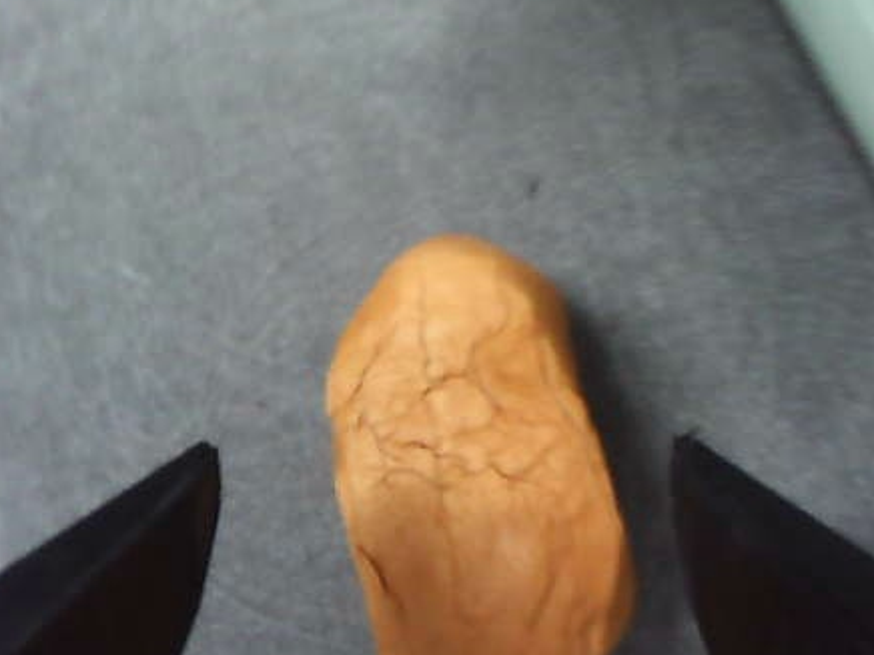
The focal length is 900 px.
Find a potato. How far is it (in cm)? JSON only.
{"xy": [488, 537], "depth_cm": 15.0}
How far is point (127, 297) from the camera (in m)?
0.223
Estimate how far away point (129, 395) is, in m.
0.213
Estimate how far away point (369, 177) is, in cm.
22.9
